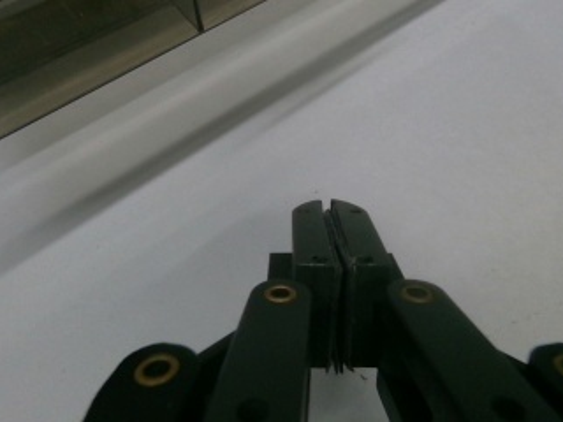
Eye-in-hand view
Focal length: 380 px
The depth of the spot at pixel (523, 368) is 5.9 centimetres.
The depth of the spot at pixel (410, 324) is 6.3 centimetres.
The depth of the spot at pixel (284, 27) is 16.6 centimetres.
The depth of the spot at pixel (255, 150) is 13.8 centimetres.
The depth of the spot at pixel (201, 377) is 6.0 centimetres.
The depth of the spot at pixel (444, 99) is 14.7 centimetres.
